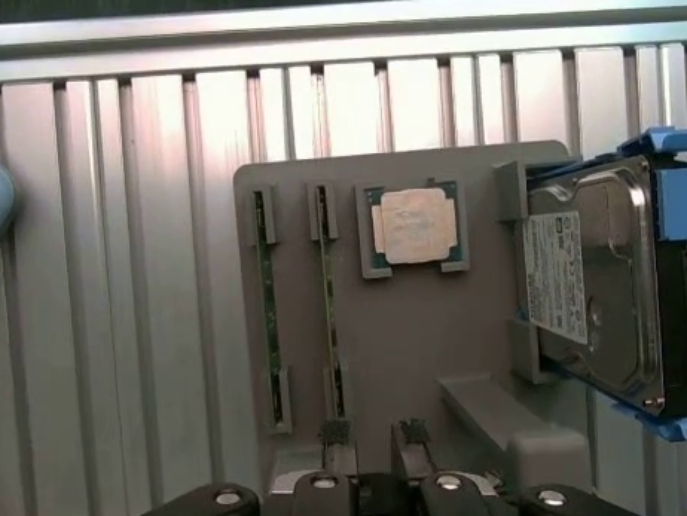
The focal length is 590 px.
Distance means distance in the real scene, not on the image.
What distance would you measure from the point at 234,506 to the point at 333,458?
33mm

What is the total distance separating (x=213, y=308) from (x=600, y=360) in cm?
22.1

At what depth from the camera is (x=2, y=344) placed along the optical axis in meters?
0.357

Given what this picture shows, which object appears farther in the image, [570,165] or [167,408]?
[167,408]

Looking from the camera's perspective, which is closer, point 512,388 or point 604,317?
point 604,317

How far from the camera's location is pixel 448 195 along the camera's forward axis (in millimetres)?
349

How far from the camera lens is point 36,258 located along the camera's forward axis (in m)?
0.359

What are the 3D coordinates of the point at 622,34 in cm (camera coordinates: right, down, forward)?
(17.7, -14.2, 37.1)

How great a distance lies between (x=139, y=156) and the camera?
0.363m

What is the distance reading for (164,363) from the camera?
0.363 metres

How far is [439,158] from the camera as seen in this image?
0.362 m

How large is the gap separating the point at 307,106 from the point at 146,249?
134 millimetres

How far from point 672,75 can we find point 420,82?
0.534 feet

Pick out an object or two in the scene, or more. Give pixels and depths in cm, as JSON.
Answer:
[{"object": "grey plastic holder", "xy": [457, 339], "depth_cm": 36.4}, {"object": "ribbed metal worktop", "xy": [97, 339], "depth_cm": 36.2}]

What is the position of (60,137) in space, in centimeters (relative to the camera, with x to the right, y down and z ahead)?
(-17.7, -7.5, 36.1)

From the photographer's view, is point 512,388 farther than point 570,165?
Yes

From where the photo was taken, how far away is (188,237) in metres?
0.364

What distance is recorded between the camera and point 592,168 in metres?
0.258
